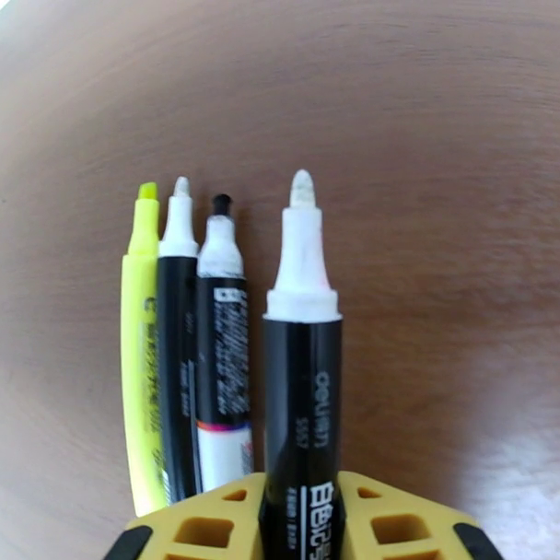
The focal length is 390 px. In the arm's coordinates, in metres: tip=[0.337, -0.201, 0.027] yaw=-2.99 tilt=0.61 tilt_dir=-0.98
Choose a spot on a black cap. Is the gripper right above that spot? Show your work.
Black cap: at (220, 203)
Spot straight below the gripper: (315, 482)
Gap right in the picture ≈ -0.033 m
Gap up in the picture ≈ 0.077 m
Picture right, in the arm's axes = (cos(yaw), sin(yaw)) = (cos(-2.99), sin(-2.99)) = (-0.989, -0.151)
Picture up, in the arm's axes = (-sin(yaw), cos(yaw)) = (0.151, -0.989)
Move = gap right * picture right + gap up * picture up = -0.033 * (-0.989, -0.151) + 0.077 * (0.151, -0.989) = (0.044, -0.071) m
New position = tip + move = (0.337, -0.201) + (0.044, -0.071) = (0.381, -0.272) m
Distance to move = sqrt(0.044^2 + (-0.071)^2) = 0.084 m
Lined up (within 0.02 m)? 0.084 >= 0.02, so no
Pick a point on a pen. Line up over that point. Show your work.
Pen: at (302, 519)
Spot straight below the gripper: (315, 482)
Gap right in the picture ≈ 0.004 m
Gap up in the picture ≈ 0.004 m
Picture right, in the arm's axes = (cos(yaw), sin(yaw)) = (cos(-2.99), sin(-2.99)) = (-0.989, -0.151)
Picture up, in the arm's axes = (-sin(yaw), cos(yaw)) = (0.151, -0.989)
Move = gap right * picture right + gap up * picture up = 0.004 * (-0.989, -0.151) + 0.004 * (0.151, -0.989) = (-0.003, -0.005) m
New position = tip + move = (0.337, -0.201) + (-0.003, -0.005) = (0.334, -0.206) m
Distance to move = sqrt((-0.003)^2 + (-0.005)^2) = 0.006 m
Lined up to begin with (within 0.02 m)? 0.006 < 0.02, so yes
